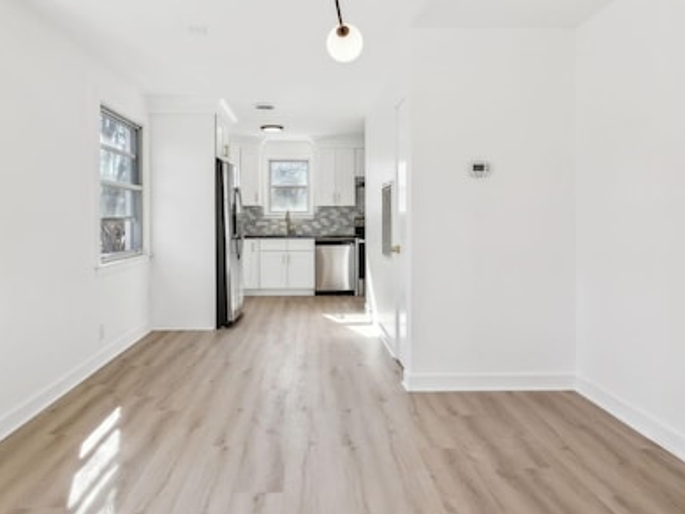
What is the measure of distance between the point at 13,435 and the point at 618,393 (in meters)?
3.40

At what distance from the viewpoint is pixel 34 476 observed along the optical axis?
208cm

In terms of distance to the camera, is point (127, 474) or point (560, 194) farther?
point (560, 194)

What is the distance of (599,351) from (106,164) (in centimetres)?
391

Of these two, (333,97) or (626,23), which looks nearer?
(626,23)

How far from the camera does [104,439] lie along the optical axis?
7.99ft

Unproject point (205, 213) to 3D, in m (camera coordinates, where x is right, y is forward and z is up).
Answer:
(-1.43, 4.67, 0.46)

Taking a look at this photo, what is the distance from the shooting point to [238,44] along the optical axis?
10.2 feet

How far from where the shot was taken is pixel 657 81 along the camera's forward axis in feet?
8.10

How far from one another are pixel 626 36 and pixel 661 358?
1.76 metres

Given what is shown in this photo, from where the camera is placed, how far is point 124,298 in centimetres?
404

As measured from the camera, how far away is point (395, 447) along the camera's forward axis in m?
2.46

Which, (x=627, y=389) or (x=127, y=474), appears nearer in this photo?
(x=127, y=474)

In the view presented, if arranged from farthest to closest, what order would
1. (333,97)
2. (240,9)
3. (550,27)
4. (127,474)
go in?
1. (333,97)
2. (550,27)
3. (240,9)
4. (127,474)

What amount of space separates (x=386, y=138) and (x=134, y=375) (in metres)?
2.88

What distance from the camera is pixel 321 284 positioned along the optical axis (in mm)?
7072

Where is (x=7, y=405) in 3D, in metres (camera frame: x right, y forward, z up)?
(-1.82, 2.46, -0.80)

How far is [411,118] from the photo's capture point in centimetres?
311

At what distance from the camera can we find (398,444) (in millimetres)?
2497

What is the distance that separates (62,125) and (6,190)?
0.75 m

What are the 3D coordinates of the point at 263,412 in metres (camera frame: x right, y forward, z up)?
(-0.49, 2.84, -0.92)

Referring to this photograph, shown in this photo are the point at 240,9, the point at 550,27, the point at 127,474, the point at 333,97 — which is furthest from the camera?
the point at 333,97

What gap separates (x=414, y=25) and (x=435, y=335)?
2053 mm
